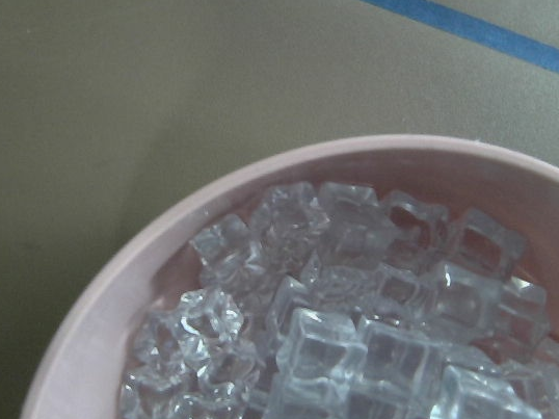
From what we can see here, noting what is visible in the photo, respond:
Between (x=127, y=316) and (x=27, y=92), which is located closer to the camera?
(x=127, y=316)

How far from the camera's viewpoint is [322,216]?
6.51 inches

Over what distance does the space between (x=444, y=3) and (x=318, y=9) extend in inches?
2.22

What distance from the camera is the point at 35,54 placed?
20.3 cm

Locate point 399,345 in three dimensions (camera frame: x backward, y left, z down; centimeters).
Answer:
(-16.7, -4.1, 4.7)

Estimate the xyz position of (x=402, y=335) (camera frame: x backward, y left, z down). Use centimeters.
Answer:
(-16.8, -4.2, 4.3)

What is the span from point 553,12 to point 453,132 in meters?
0.070

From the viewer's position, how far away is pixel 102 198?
211 millimetres

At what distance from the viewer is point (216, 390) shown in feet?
0.568

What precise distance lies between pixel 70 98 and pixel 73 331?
0.408 feet

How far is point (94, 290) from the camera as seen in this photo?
0.118m

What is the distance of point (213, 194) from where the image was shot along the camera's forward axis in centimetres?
11.8

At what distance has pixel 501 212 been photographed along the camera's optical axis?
0.163 metres

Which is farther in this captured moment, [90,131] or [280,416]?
[90,131]

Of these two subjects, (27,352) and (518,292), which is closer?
(518,292)

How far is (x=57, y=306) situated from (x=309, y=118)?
141 mm

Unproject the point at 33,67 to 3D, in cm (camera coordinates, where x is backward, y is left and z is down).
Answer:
(-20.4, 10.6, -6.2)

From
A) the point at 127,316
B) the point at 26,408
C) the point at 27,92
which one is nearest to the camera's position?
the point at 26,408

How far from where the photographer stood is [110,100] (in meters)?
0.207

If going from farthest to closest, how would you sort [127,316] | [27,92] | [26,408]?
1. [27,92]
2. [127,316]
3. [26,408]

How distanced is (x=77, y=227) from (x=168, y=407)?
0.089m

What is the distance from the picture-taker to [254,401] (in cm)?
17.2

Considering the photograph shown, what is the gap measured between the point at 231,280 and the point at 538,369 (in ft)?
0.372
